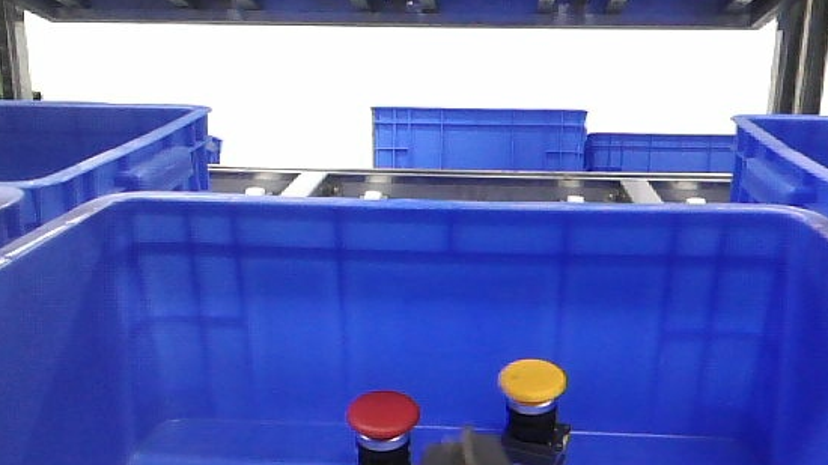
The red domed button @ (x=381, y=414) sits 39.4 cm from the camera.
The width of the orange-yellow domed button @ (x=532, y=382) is 3.8 cm.
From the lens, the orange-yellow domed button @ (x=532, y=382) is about 41.6 cm away.
